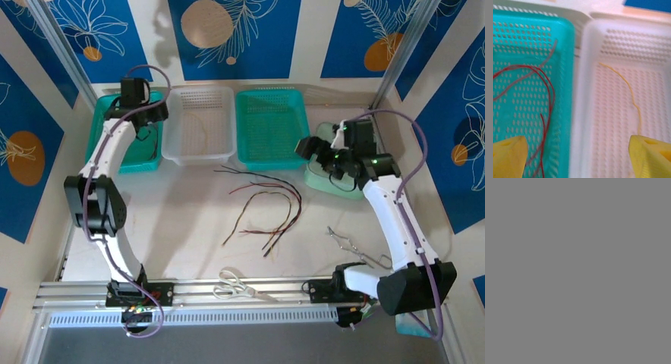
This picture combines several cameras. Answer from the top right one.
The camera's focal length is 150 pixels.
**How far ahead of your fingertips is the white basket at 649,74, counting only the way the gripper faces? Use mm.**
Roughly 275 millimeters.

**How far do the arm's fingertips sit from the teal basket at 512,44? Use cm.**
Something like 30.2 centimeters.

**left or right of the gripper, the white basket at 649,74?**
I'm going with right.

